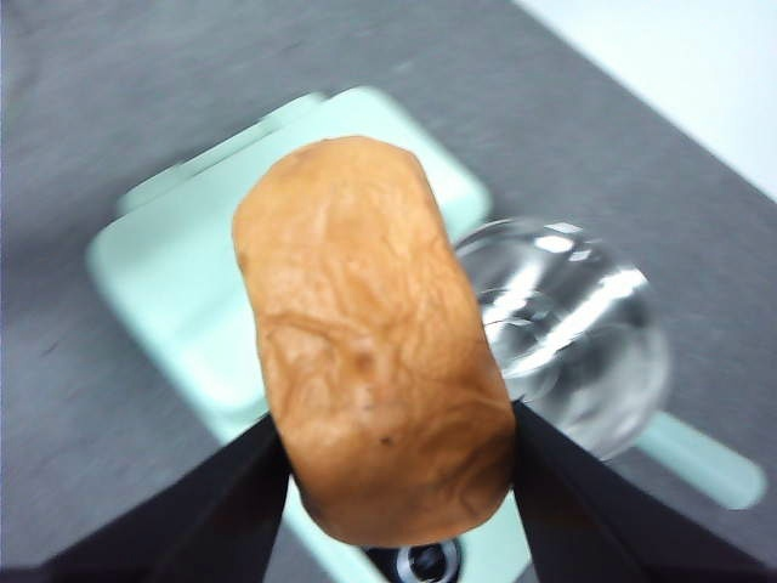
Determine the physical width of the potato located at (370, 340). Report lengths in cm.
4

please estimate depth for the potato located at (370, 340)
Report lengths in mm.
103

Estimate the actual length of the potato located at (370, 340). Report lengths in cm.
9

